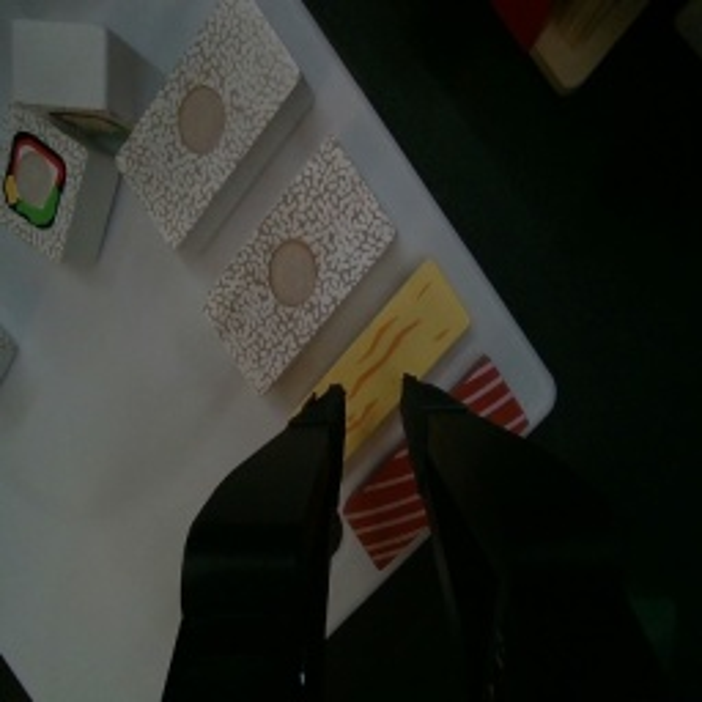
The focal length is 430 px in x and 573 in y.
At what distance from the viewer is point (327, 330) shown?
181 millimetres

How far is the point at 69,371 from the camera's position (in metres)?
0.20

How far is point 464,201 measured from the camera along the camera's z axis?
0.579 feet

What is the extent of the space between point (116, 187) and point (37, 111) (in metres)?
0.03

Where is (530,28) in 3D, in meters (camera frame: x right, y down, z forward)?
(0.062, -0.083, 0.148)

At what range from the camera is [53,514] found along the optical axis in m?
0.21

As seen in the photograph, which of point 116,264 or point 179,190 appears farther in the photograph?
point 116,264

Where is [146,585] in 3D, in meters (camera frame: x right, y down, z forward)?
(-0.100, 0.086, 0.206)

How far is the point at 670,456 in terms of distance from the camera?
172 mm

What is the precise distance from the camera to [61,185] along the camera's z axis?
0.17 metres

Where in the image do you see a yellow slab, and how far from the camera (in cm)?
(398,333), 16.7 cm

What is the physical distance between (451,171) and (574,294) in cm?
6.2

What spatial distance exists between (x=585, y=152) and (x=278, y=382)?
144mm

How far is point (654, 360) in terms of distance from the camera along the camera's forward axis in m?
0.17

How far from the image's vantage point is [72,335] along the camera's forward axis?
0.666 ft

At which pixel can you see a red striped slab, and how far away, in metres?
(388,508), 0.174 metres

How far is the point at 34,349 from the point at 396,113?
0.19 metres

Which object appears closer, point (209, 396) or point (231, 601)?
point (231, 601)
